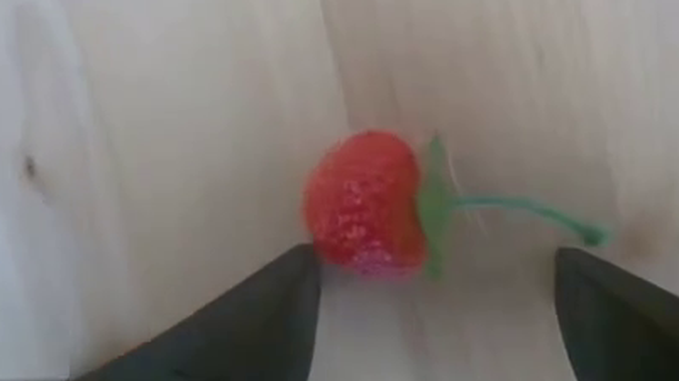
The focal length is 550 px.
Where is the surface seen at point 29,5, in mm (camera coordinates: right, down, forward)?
(-59, -36, 111)

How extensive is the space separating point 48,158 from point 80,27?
0.027 metres

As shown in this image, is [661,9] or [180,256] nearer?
[661,9]

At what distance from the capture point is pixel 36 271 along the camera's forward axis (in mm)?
120

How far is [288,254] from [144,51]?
4.9 cm

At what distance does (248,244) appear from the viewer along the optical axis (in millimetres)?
113

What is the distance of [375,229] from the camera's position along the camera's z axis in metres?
0.094

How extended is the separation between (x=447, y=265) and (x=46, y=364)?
0.087 metres

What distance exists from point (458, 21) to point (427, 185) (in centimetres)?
3.1

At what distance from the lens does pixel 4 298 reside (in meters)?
0.122

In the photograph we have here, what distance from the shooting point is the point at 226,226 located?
0.113m

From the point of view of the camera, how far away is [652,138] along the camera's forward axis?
98 mm

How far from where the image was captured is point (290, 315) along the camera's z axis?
0.264ft

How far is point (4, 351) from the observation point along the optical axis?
0.123 metres

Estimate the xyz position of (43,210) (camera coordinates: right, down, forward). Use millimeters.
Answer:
(-59, 4, 117)

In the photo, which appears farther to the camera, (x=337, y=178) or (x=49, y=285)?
(x=49, y=285)

